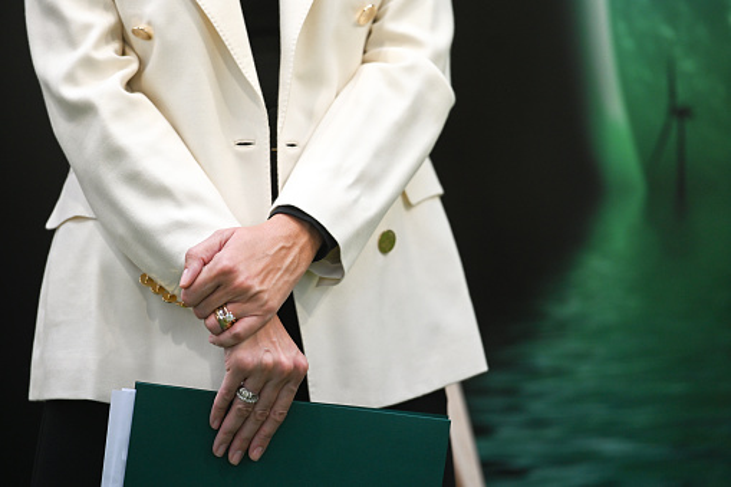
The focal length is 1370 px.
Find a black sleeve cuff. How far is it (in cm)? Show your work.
Position in the image: (315, 223)
Endpoints: (282, 206), (332, 249)
Size in the image = sqrt((332 - 282)^2 + (249 - 206)^2) = 66 px
Actual size: about 6.3 cm
Distance from the camera = focal length * actual size / size in the image = 1370 * 6.3 / 66 = 130.8 cm
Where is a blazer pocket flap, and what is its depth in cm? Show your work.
Position in the image: (69, 204)
Endpoints: (52, 229), (78, 181)
Size in the image = sqrt((78 - 52)^2 + (229 - 181)^2) = 55 px
Actual size: about 5.5 cm
Distance from the camera = focal length * actual size / size in the image = 1370 * 5.5 / 55 = 137.0 cm
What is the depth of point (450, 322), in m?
1.44
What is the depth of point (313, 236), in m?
1.30
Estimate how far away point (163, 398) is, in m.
1.22
